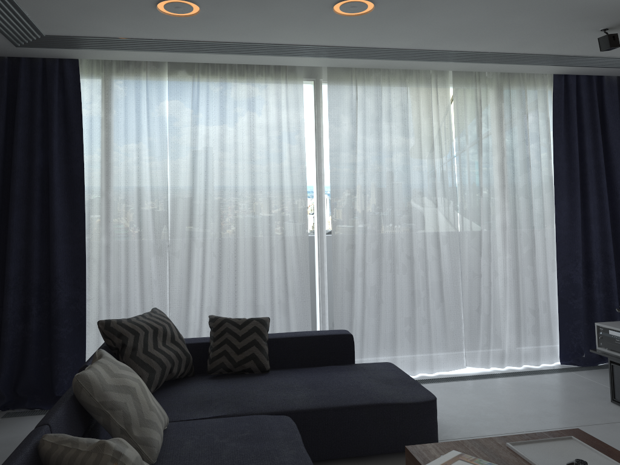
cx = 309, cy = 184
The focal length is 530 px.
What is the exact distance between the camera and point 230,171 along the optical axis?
14.2 ft

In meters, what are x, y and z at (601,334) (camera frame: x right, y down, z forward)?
(2.08, 1.07, 3.82)

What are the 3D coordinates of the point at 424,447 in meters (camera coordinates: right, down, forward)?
(0.47, 1.07, 2.18)

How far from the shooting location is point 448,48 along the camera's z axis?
13.1ft

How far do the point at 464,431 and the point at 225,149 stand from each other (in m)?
2.61

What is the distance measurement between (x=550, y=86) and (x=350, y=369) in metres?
3.14

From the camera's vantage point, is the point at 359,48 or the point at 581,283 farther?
the point at 581,283

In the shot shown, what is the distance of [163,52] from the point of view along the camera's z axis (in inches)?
156

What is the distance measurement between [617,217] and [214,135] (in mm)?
3639

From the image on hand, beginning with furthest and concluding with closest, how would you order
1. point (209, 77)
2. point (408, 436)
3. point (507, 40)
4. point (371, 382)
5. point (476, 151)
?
point (476, 151) > point (209, 77) > point (507, 40) > point (371, 382) > point (408, 436)

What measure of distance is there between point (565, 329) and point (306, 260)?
2373 mm

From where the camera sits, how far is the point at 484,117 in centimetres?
469

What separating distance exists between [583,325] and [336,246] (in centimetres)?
232

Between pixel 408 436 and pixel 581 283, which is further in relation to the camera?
pixel 581 283

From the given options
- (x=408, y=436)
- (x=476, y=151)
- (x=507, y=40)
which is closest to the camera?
(x=408, y=436)

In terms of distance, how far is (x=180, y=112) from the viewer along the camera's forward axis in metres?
4.26

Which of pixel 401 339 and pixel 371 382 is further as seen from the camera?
pixel 401 339

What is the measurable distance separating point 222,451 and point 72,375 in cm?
220

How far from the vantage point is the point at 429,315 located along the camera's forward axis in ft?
14.5

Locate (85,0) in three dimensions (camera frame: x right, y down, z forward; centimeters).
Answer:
(-127, -104, 303)

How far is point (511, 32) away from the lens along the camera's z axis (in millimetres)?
3694

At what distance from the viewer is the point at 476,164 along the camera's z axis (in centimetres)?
459

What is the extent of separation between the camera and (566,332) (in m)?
4.66
